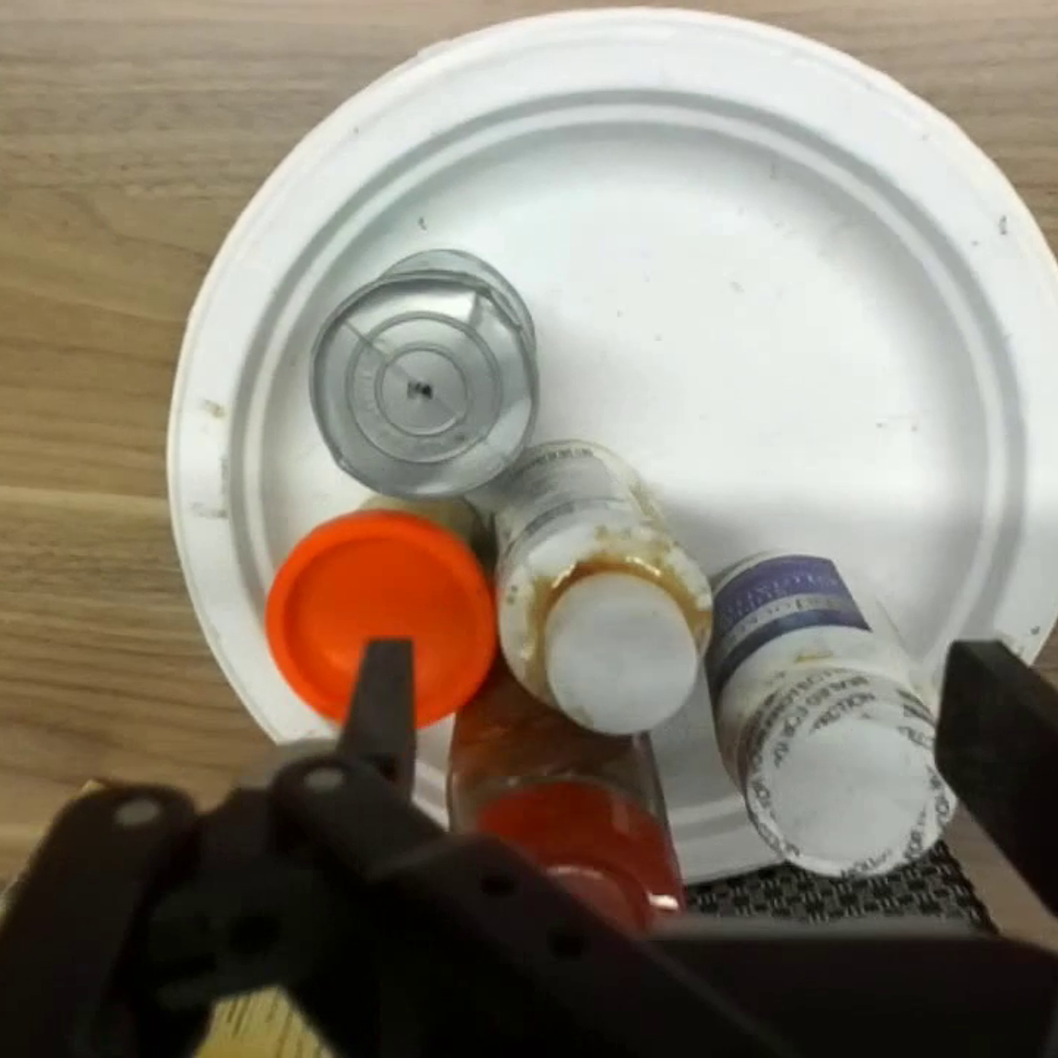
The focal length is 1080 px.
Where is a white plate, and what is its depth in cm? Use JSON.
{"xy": [828, 338], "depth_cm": 26.1}
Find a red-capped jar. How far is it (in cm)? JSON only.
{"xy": [565, 825], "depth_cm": 19.4}
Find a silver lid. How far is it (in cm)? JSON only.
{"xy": [426, 385], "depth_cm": 20.6}
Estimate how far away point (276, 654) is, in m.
0.237
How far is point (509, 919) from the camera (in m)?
0.088
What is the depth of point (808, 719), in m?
0.204
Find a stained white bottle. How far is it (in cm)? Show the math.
Pixel: (622, 648)
Edge pixels: (501, 651), (669, 535)
Apparent size = √((669 - 501)² + (651 - 535)²) = 204 px
True size ≈ 3.8 cm
Depth = focal length · true size / apparent size = 1080 · 3.8 / 204 = 20.1 cm
